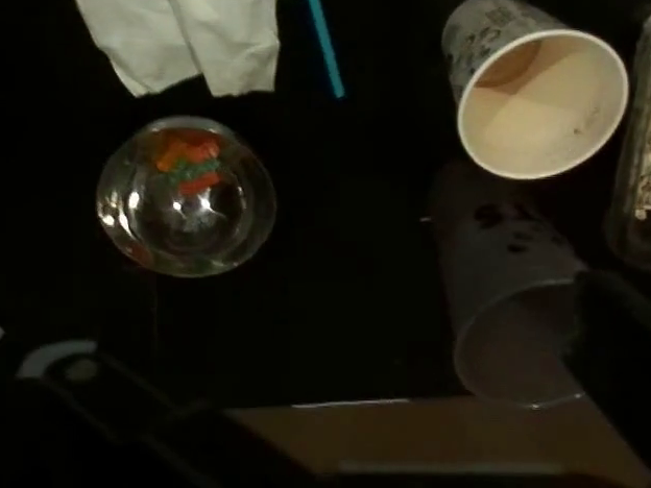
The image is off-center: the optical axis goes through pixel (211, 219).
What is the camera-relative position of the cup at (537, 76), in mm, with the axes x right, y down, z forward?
212, -93, 502
